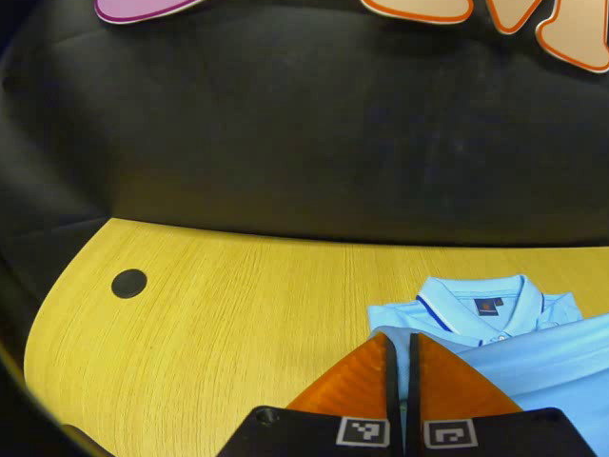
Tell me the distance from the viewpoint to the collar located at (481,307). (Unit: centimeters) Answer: About 28.1 centimeters
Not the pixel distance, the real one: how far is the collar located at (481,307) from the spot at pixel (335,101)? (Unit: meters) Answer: About 0.294 meters
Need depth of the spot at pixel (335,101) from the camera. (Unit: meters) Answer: About 0.280 meters
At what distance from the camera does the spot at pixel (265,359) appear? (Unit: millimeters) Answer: About 257 millimeters
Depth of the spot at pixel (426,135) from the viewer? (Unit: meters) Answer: About 0.292 meters
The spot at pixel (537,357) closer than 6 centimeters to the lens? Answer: No
